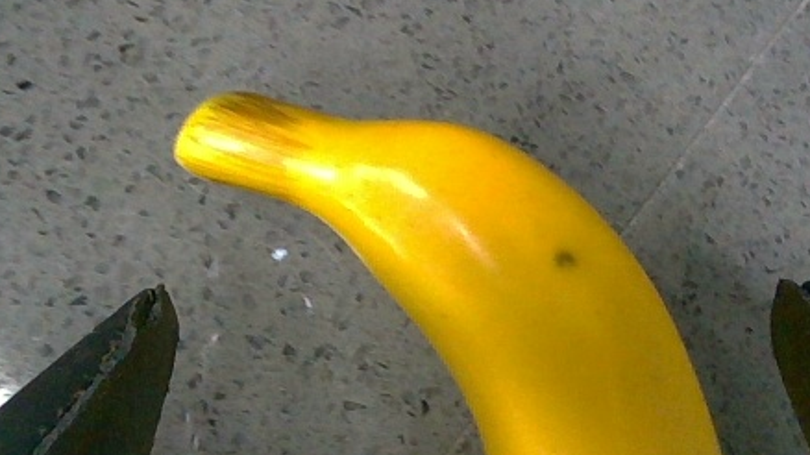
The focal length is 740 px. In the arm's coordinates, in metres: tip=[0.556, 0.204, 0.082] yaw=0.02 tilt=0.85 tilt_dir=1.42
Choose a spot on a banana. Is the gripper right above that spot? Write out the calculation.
Banana: at (548, 322)
Where the gripper would land: (419, 311)
Offset right in the picture ≈ 0.018 m
Offset up in the picture ≈ -0.001 m
Picture right, in the arm's axes = (cos(yaw), sin(yaw)) = (cos(0.02), sin(0.02)) = (1.000, 0.020)
Picture up, in the arm's axes = (-sin(yaw), cos(yaw)) = (-0.020, 1.000)
Move = offset right · picture right + offset up · picture up = 0.018 · (1.000, 0.020) + (-0.001) · (-0.020, 1.000) = (0.018, -0.001) m
New position = tip + move = (0.556, 0.204) + (0.018, -0.001) = (0.574, 0.203) m
Length of the move = √(0.018² + (-0.001)²) = 0.018 m
Lined up (within 0.02 m)? 0.018 < 0.02, so yes
